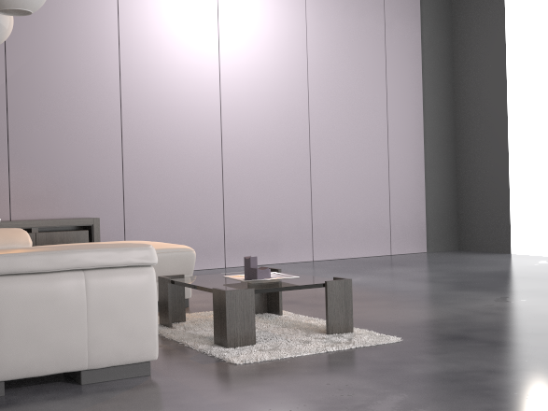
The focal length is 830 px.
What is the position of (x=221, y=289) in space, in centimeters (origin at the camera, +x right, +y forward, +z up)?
(-24, 391, -39)

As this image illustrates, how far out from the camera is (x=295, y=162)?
27.9ft

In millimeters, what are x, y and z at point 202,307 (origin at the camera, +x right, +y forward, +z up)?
(-461, 5362, -659)

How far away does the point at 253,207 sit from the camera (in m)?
8.29

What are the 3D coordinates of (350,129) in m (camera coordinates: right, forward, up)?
(0.82, 8.83, 0.82)

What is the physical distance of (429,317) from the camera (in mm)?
4652

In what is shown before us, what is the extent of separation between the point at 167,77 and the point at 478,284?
356 centimetres

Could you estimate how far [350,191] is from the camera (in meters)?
8.83

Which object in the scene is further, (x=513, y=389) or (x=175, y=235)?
(x=175, y=235)

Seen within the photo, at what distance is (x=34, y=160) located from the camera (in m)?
7.30

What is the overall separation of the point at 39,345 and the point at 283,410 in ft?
3.28

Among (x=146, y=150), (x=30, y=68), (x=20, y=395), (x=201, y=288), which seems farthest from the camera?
(x=146, y=150)

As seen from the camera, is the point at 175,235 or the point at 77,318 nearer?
the point at 77,318

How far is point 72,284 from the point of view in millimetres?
3219

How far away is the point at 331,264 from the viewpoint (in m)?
8.16

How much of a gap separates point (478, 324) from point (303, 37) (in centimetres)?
490

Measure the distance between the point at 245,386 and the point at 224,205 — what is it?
16.6ft

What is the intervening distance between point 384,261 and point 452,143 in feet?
6.40

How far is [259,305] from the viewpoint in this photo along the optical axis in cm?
491

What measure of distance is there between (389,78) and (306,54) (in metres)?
1.07

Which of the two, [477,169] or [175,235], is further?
[477,169]

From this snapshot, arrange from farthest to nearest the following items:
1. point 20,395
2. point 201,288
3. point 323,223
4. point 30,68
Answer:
point 323,223 → point 30,68 → point 201,288 → point 20,395

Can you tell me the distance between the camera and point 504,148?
882 cm
